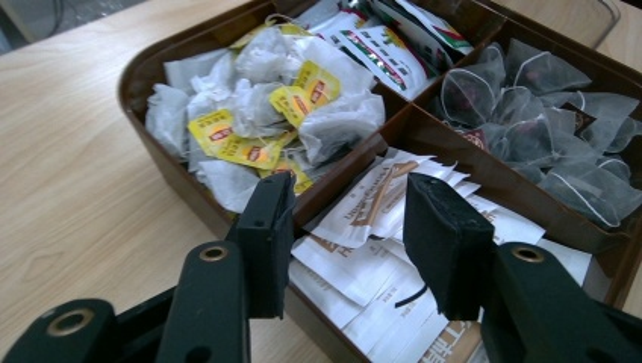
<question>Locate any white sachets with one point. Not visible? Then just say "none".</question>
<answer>(394, 220)</answer>
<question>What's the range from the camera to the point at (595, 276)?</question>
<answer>16.0 cm</answer>
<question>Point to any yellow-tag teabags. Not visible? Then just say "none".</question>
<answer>(273, 120)</answer>
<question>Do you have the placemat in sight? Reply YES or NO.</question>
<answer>NO</answer>
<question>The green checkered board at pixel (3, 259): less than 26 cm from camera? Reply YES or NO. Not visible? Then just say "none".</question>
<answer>none</answer>
